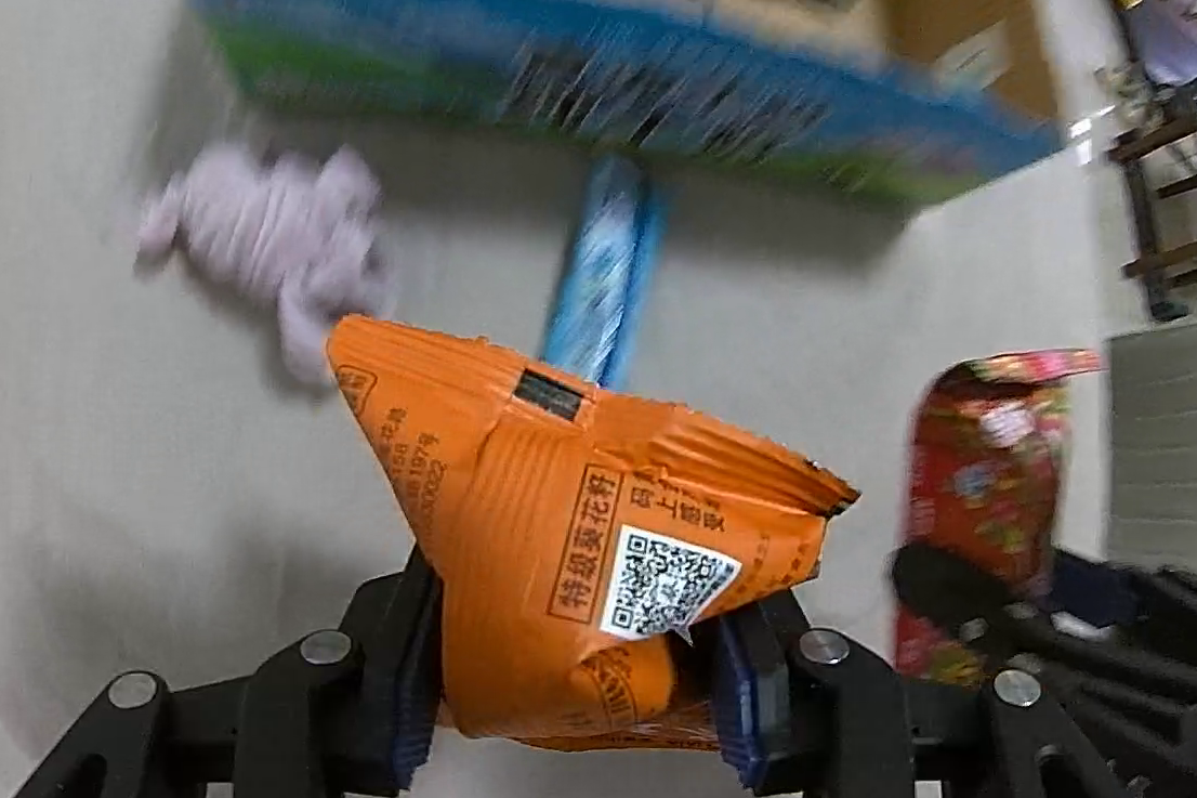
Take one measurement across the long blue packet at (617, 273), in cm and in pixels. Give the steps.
True size: about 3.2 cm
Endpoints: (564, 260), (648, 281)
Size in pixels = sqrt((648 - 564)^2 + (281 - 260)^2) = 87 px
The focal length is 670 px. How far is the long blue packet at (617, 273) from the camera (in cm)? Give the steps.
Distance from the camera = focal length * true size / size in pixels = 670 * 3.2 / 87 = 24.6 cm
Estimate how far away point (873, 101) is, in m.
0.205
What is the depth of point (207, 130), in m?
0.221
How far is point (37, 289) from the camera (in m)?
0.195
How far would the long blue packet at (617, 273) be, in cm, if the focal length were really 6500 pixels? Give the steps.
Distance from the camera = focal length * true size / size in pixels = 6500 * 3.2 / 87 = 239.1 cm
